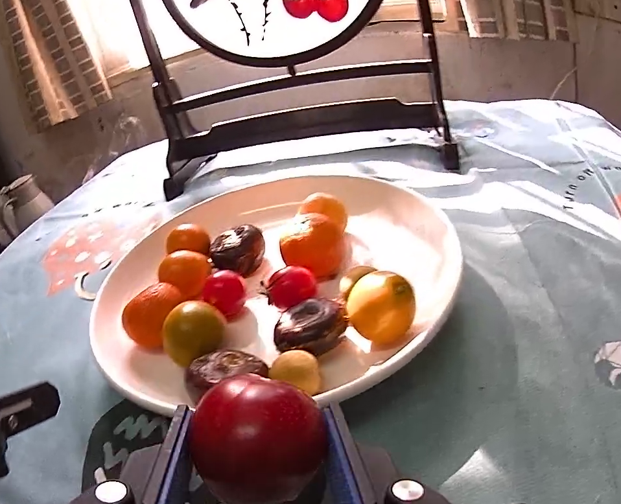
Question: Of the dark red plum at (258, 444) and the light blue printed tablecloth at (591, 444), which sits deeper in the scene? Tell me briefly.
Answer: The light blue printed tablecloth is the more distant one.

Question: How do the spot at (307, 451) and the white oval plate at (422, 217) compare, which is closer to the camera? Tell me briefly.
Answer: The spot at (307, 451) sits closer.

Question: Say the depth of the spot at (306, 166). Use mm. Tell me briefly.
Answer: 459 mm from the camera.

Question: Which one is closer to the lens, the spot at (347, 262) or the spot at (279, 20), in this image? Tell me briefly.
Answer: The spot at (347, 262), it seems.

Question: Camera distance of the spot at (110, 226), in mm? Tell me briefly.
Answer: It's roughly 434 mm from the lens.

